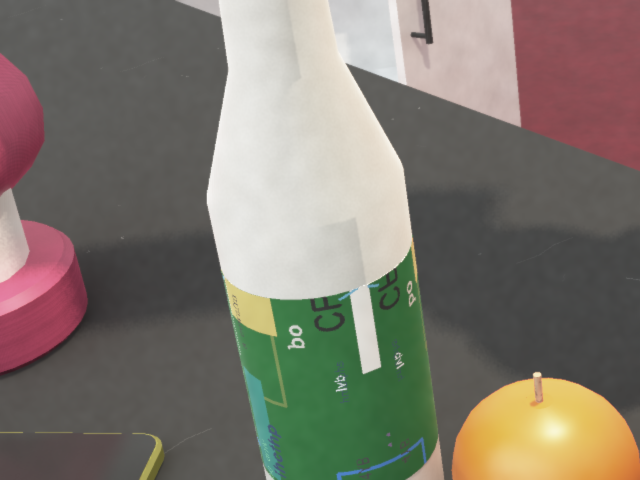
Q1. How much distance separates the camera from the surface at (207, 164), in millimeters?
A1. Roughly 750 mm

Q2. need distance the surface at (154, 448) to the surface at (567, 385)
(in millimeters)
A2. Roughly 169 mm

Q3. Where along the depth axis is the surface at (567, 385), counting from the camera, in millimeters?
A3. Roughly 425 mm

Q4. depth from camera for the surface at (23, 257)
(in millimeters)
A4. Roughly 598 mm

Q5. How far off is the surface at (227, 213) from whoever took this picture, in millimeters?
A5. Roughly 377 mm

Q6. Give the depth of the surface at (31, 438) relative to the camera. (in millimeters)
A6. Roughly 523 mm

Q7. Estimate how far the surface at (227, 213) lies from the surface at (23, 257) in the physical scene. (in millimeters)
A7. Roughly 247 mm

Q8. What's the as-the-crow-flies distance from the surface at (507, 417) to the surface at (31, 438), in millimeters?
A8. Roughly 209 mm

